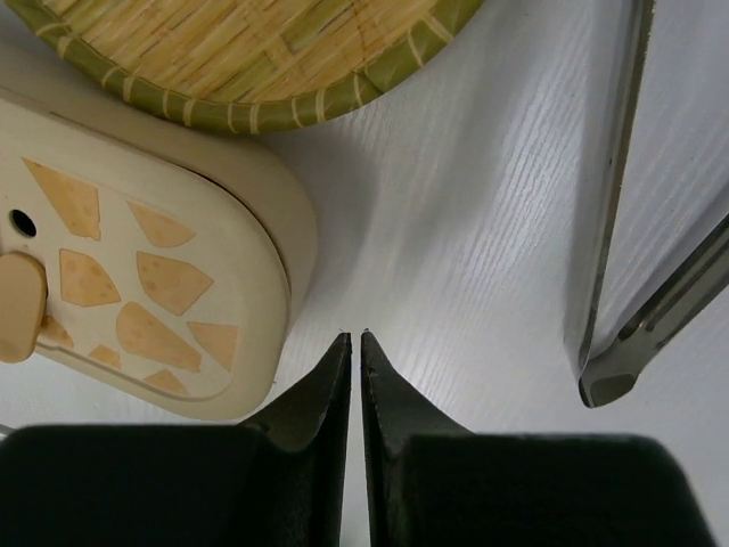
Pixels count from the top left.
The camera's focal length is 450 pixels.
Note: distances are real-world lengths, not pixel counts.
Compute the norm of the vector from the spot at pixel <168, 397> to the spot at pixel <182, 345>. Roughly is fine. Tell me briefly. Approximately 3 cm.
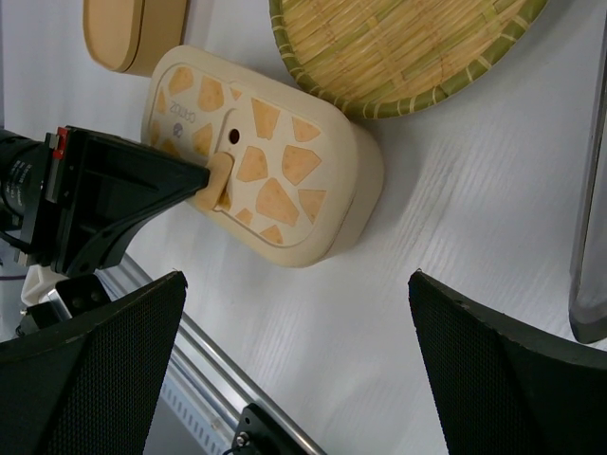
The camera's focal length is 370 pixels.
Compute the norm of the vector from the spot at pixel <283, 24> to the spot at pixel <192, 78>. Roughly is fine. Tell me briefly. Approximately 7 cm.
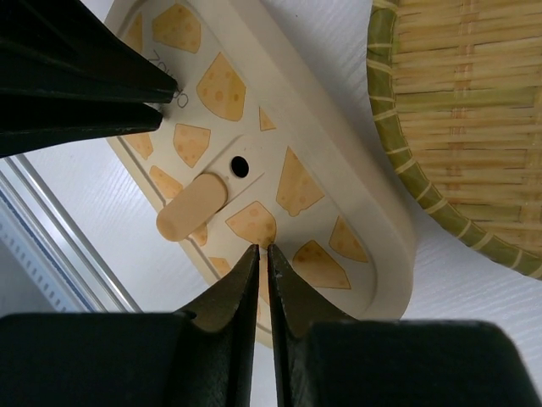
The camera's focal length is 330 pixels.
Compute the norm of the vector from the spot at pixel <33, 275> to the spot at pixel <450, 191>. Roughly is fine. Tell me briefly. Approximately 43 cm.
